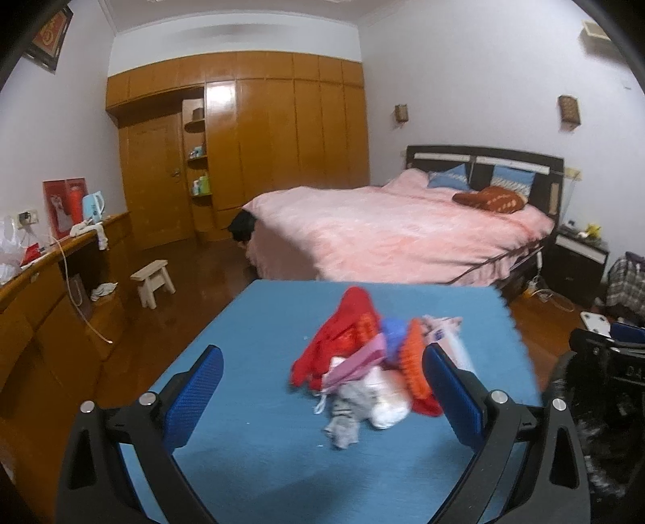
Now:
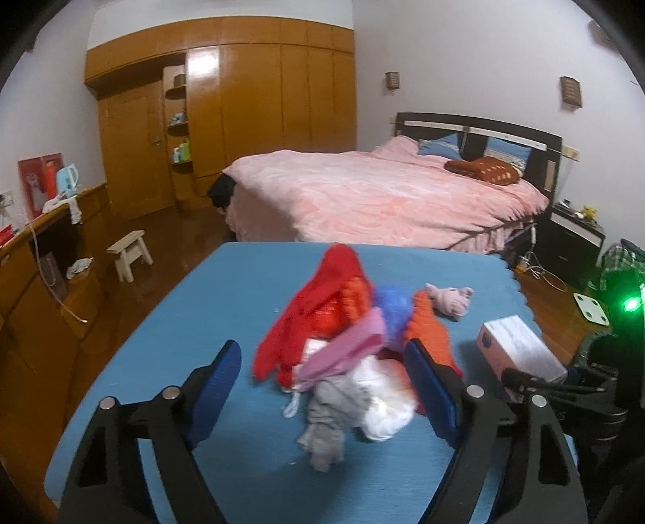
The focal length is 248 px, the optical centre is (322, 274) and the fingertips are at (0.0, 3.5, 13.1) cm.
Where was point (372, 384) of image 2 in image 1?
[378, 387]
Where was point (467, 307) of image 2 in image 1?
[457, 332]
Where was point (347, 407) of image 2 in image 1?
[360, 401]
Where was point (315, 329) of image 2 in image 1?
[338, 349]
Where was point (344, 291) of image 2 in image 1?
[359, 322]
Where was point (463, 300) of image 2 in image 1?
[454, 327]
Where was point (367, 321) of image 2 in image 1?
[374, 342]
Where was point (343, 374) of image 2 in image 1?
[358, 379]
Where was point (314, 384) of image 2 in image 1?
[337, 387]
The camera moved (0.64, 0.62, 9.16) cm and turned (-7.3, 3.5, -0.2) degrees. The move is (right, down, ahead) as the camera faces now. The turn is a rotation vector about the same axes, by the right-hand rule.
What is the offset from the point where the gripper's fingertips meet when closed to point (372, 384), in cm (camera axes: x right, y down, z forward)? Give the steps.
Same point in image 1: (378, 387)
Lens distortion: too large to triangulate
Depth by eye ≈ 18.2 cm
Right of the camera ≈ 4.0 cm
Down from the camera ≈ 8.8 cm
Offset = (right, down, depth) - fingertips = (4.0, 8.8, 18.2) - (0.0, 3.5, 13.1) = (4.0, 5.3, 5.1) cm
Would the fingertips close on that exact spot? no
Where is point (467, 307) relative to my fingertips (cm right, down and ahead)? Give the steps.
Same point in image 1: (457, 332)
Lens distortion: significant, but it mostly cancels in the depth
Corrected for the turn = (457, 332) rotated by (7.3, -3.5, 0.2) degrees = (435, 299)
Parallax in x = 435 - 467 = -32 px
Pixels from centre = 435 - 322 = 113 px
Depth = (focal length * move right - pixels from centre * move ahead) / parallax = (248 * 0.64 - 113 * 9.16) / (-32) = (158.72 - 1035.08) / (-32) = -876.36 / (-32) = 27.4 cm
Right of the camera ≈ 18.5 cm
Down from the camera ≈ 4.2 cm
Offset = (right, down, depth) - fingertips = (18.5, 4.2, 27.4) - (0.0, 3.5, 13.1) = (18.5, 0.7, 14.3) cm
Would the fingertips close on that exact spot? no
